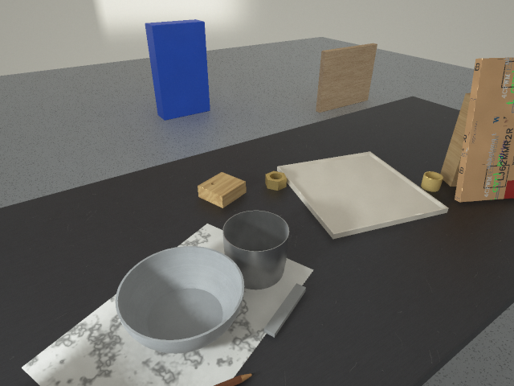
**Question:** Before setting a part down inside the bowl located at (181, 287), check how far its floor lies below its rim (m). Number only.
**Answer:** 0.050

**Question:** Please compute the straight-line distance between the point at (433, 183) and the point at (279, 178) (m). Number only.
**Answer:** 0.301

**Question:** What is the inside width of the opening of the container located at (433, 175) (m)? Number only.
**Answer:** 0.030

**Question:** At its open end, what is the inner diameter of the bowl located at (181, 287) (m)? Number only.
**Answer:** 0.141

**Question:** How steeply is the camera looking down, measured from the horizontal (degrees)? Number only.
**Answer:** 32

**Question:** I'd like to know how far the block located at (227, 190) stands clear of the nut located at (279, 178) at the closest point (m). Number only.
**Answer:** 0.045

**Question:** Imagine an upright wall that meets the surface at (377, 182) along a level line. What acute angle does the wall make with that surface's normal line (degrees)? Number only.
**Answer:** 0

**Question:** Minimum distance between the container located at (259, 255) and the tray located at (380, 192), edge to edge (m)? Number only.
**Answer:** 0.101

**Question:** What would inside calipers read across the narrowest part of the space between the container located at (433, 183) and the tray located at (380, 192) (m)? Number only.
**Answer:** 0.016

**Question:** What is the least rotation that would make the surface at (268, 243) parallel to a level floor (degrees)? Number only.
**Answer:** 85

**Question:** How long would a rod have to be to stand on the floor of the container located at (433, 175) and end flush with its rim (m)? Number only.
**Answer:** 0.020

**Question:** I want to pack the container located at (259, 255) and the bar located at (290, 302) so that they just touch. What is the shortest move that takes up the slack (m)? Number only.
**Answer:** 0.024

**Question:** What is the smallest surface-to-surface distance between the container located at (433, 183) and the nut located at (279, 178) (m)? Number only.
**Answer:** 0.273

